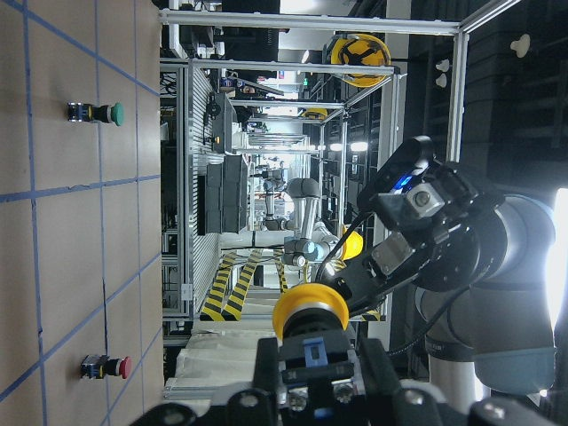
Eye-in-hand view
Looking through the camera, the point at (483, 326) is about 16 in away.
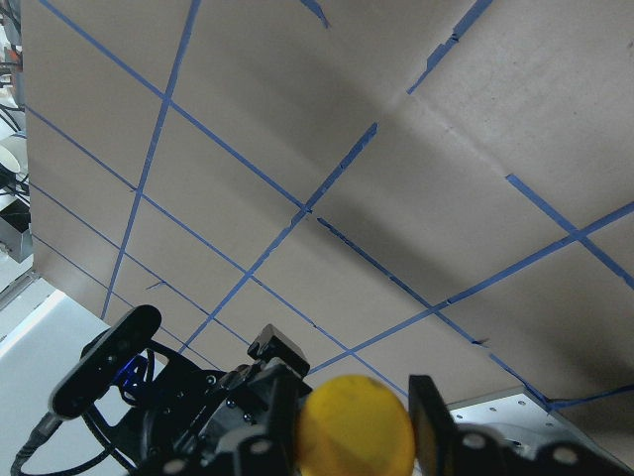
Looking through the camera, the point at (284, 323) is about 35 in away.
